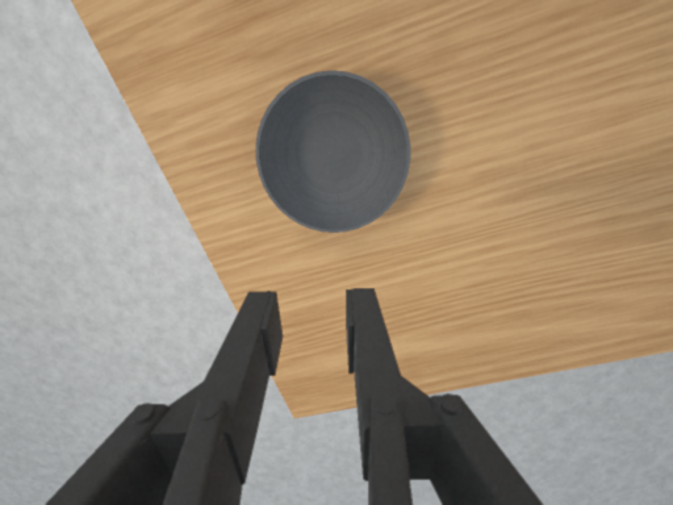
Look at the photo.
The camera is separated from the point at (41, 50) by forty-one inches.
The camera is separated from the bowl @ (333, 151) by eleven inches.
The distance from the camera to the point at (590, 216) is twelve inches.
